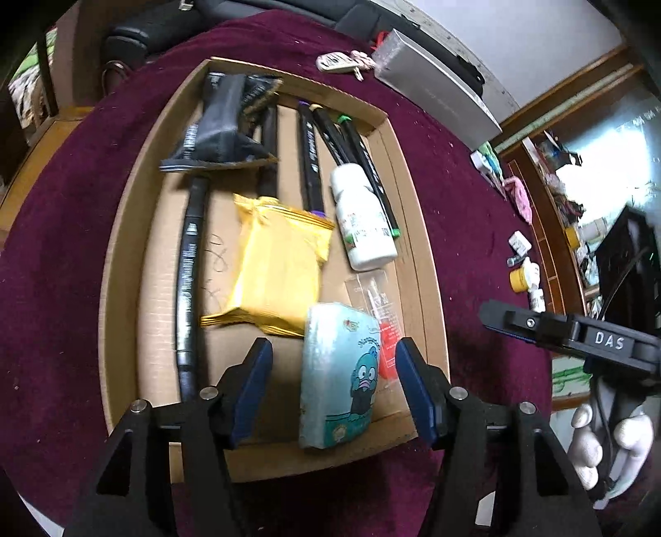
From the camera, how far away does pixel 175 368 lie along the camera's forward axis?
0.110 meters

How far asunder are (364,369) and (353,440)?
4.5cm

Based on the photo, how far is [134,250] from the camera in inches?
4.09

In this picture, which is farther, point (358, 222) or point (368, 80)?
point (368, 80)

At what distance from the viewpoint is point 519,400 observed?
28.9 centimetres

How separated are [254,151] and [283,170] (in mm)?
47

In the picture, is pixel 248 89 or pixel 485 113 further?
pixel 485 113

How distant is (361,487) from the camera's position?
0.138 metres

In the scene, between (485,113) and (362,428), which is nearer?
(362,428)

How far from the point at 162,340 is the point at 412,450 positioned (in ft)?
0.661

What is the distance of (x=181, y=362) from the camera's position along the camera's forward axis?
10.5 cm

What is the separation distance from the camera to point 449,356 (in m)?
0.222

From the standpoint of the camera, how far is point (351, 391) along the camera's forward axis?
115 millimetres

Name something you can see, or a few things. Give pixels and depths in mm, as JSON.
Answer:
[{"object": "pale blue cartoon tissue pack", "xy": [340, 375], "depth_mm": 111}, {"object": "shallow brown cardboard tray", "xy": [124, 256], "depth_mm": 92}]

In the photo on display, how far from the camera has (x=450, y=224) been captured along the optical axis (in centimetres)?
29.6

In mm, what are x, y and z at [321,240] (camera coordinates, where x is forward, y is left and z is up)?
(158, 6, 25)

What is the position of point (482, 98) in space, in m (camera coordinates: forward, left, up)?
(1.192, -1.056, 1.269)

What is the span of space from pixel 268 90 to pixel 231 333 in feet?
0.626
